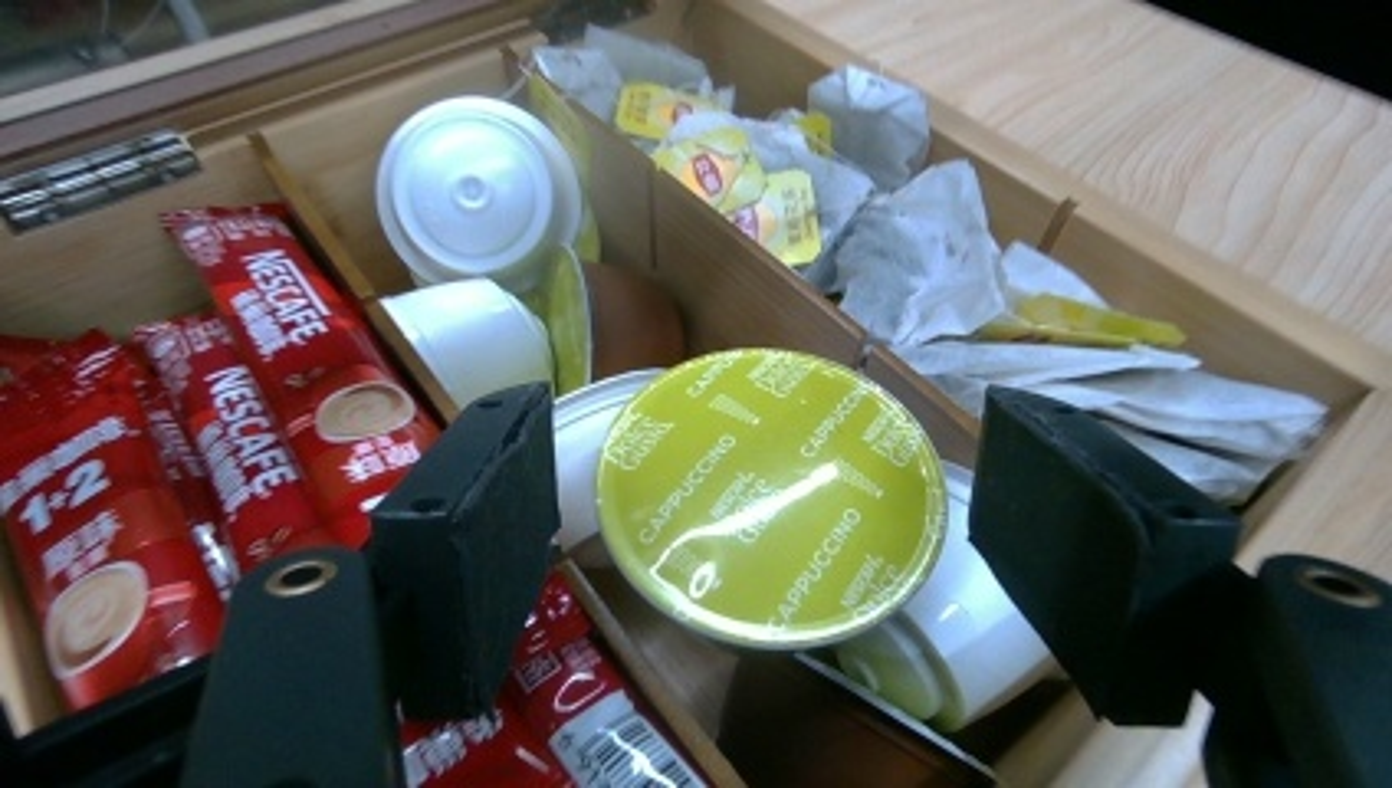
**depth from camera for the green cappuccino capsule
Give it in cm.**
10.5 cm.

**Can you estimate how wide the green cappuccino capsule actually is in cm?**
I'd put it at 5.1 cm.

